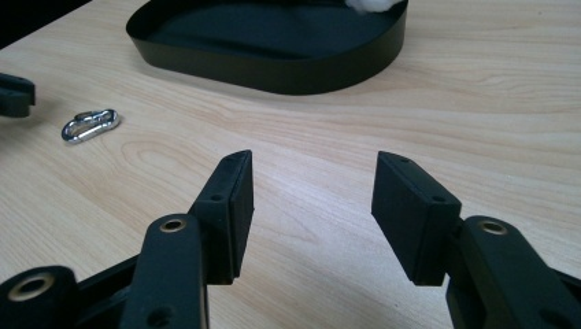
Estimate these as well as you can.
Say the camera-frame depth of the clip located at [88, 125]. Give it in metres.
It's about 0.246 metres away.
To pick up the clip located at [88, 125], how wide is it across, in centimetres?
Roughly 2.1 centimetres.
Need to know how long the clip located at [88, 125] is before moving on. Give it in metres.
About 0.048 metres, I think.
